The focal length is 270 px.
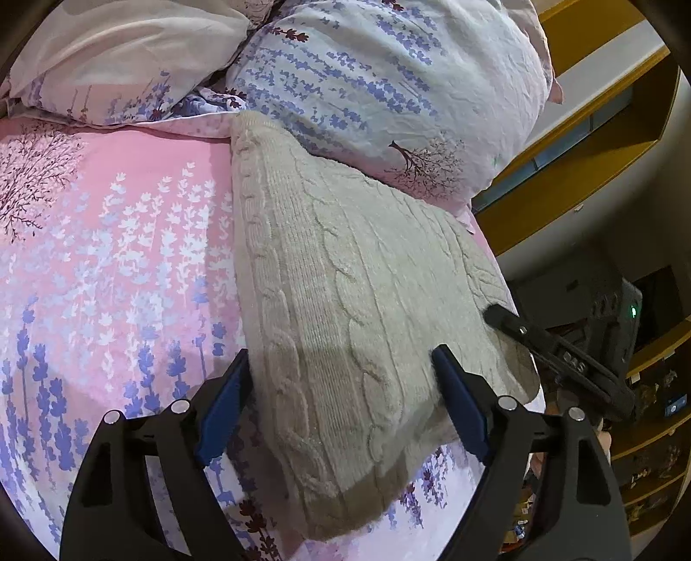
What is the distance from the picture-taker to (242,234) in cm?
12.1

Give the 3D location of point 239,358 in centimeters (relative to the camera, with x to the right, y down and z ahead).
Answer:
(-4.4, 3.3, 10.3)

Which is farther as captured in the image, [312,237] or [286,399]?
[312,237]

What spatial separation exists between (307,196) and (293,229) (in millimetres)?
25

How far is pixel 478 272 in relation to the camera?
22.7cm

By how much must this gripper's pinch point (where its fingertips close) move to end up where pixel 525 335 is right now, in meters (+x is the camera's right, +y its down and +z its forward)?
(0.148, 0.009, 0.047)

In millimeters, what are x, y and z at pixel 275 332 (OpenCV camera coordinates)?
(-27, 20, 100)

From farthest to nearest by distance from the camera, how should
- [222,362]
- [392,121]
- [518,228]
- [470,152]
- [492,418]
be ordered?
[518,228] > [470,152] > [392,121] > [222,362] > [492,418]

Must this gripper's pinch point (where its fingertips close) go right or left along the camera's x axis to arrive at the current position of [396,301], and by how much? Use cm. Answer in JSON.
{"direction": "right", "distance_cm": 2.5}

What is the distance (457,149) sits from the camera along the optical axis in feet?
0.819

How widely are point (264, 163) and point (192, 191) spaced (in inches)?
2.02

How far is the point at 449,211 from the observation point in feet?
1.172

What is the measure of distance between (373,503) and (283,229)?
127 mm

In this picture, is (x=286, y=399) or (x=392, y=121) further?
(x=392, y=121)

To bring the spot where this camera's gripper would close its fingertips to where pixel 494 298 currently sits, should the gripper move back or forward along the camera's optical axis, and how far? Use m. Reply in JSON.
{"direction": "forward", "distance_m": 0.091}

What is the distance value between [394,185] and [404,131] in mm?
78

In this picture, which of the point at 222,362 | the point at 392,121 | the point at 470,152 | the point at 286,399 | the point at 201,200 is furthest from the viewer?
the point at 470,152

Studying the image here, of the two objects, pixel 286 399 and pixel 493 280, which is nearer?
pixel 286 399

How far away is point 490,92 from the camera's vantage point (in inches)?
7.89

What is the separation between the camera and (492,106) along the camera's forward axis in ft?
0.706

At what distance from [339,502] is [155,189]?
0.187 m

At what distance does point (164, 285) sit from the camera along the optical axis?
0.361ft

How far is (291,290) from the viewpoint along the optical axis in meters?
0.104

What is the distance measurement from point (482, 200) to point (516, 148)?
1317mm

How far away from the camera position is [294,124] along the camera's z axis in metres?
0.181

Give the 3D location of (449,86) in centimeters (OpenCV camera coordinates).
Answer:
(9.8, -18.3, 18.5)

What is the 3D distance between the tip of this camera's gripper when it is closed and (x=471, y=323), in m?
0.108
